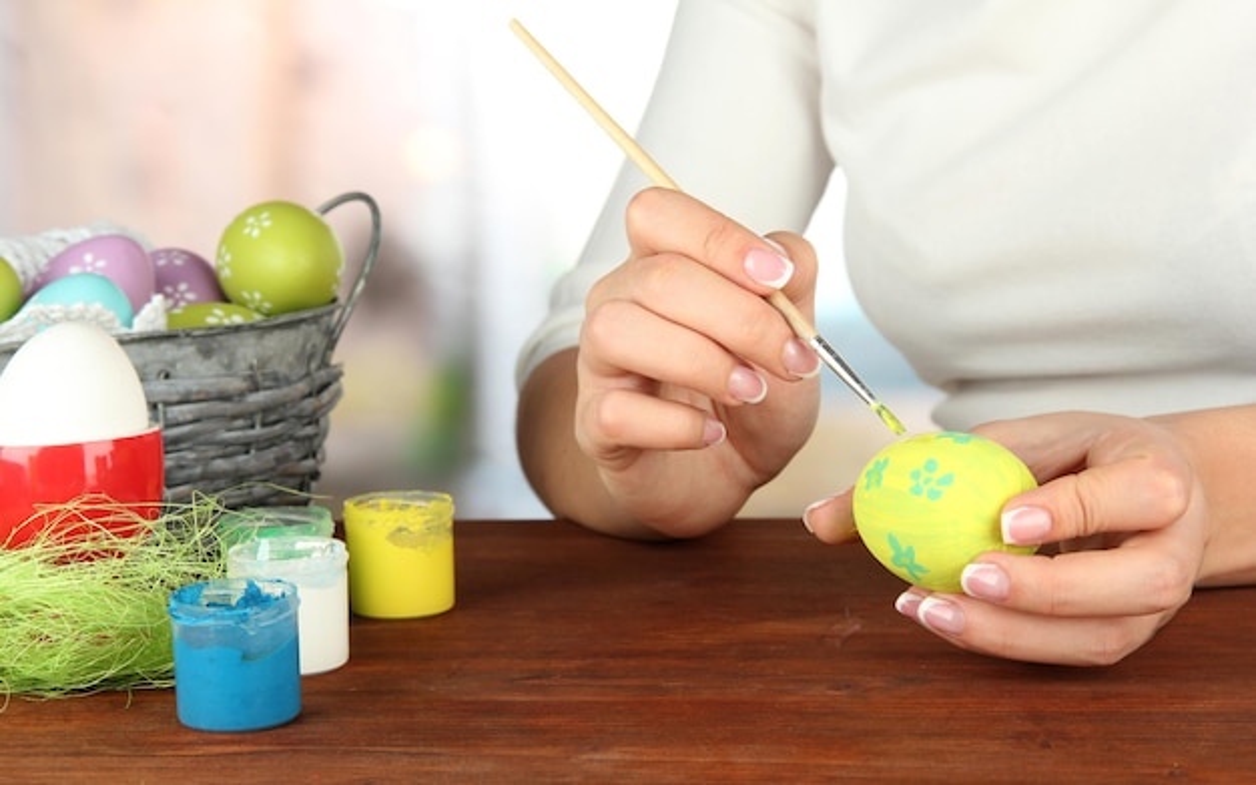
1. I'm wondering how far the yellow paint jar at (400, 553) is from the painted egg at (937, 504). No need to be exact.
7 in.
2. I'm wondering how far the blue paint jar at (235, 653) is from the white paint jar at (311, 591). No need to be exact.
2 in.
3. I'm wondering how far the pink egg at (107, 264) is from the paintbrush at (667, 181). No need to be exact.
10 in.
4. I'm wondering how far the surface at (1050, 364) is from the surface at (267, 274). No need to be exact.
12 in.
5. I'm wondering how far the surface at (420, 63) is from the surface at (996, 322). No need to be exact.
16 in.
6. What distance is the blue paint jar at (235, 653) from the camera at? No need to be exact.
26 in.
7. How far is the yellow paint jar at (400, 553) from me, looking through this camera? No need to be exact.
30 in.
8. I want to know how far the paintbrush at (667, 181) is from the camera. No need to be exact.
30 in.
